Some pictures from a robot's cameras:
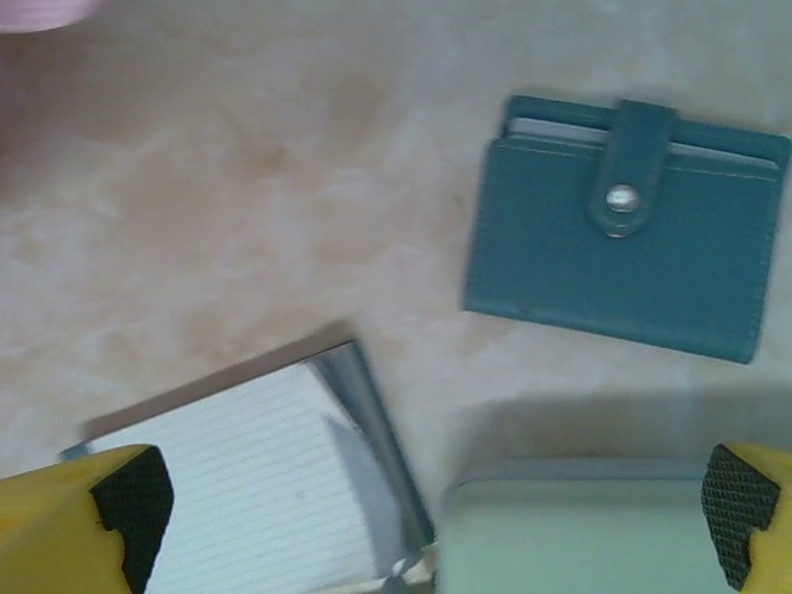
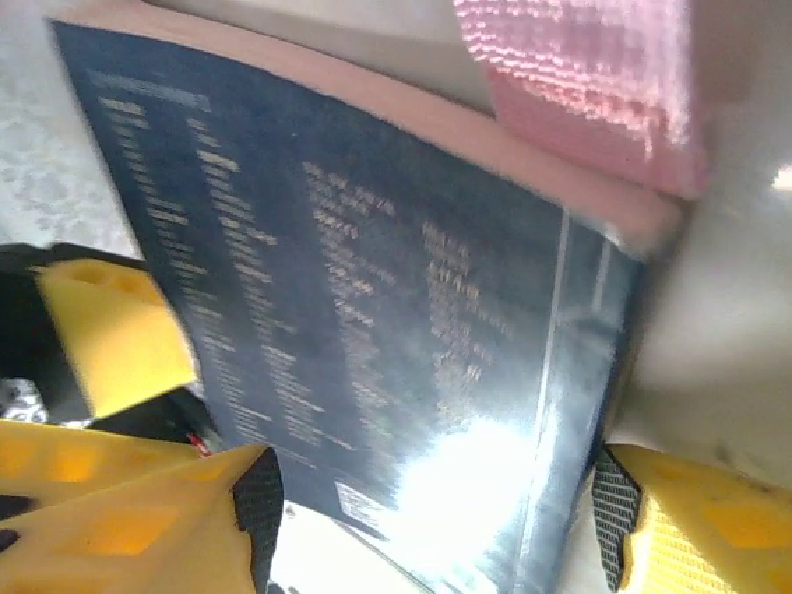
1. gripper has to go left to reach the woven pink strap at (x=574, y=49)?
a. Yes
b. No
b. No
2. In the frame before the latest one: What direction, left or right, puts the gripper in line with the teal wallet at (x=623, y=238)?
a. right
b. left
a. right
